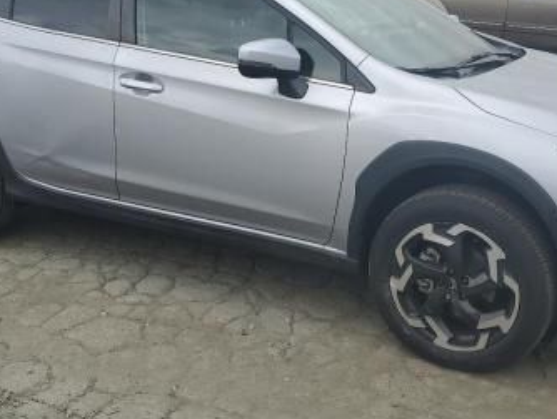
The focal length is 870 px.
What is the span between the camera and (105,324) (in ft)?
12.7

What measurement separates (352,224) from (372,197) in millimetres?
152

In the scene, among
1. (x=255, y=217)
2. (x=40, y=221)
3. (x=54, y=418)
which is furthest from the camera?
(x=40, y=221)

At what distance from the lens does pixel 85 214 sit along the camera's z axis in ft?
14.1

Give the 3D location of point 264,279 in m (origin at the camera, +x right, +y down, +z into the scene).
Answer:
(-0.07, 0.34, 4.35)

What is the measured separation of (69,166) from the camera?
4.20m

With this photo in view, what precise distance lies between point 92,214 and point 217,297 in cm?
74

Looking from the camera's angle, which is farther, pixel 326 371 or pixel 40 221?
pixel 40 221

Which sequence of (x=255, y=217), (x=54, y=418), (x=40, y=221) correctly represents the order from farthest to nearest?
(x=40, y=221), (x=255, y=217), (x=54, y=418)

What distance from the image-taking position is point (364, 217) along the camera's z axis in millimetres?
3470

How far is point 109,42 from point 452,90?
1649 millimetres

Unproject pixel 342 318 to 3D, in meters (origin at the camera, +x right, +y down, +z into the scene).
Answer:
(0.29, 0.49, 3.95)

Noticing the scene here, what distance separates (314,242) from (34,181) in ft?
5.11

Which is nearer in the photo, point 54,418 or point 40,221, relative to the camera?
point 54,418

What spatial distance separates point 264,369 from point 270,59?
4.03ft

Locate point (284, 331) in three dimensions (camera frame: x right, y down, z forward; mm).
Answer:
(27, 526, 3826)

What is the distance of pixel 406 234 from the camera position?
3.36 metres

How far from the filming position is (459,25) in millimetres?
4517

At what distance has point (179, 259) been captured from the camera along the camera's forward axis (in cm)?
458

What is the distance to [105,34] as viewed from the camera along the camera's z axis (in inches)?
160

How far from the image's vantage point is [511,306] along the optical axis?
10.7ft

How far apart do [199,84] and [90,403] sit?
1.39m
